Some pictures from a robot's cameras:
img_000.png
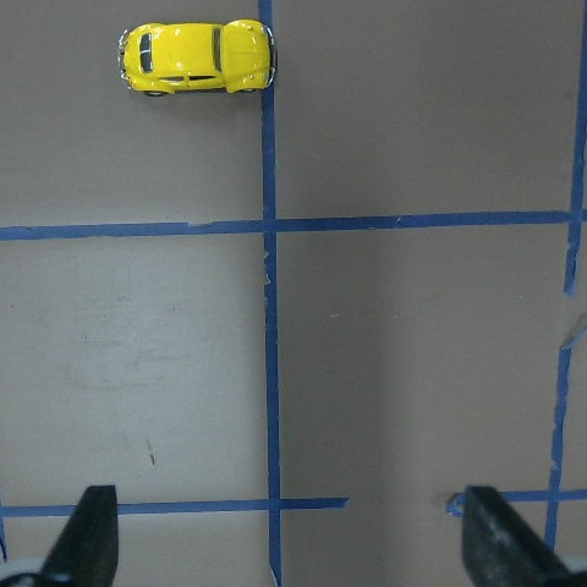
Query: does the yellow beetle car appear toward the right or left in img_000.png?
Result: Left
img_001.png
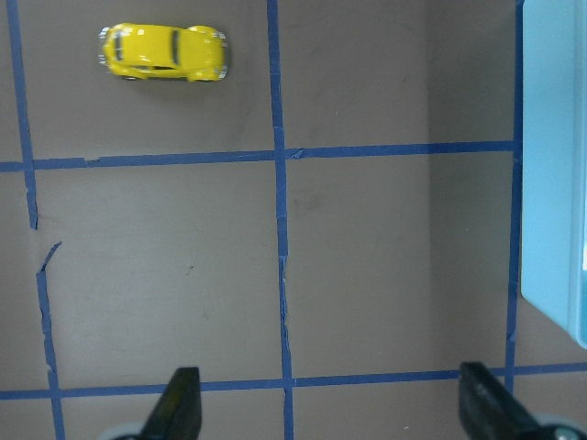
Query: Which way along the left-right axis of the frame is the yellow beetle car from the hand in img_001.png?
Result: Left
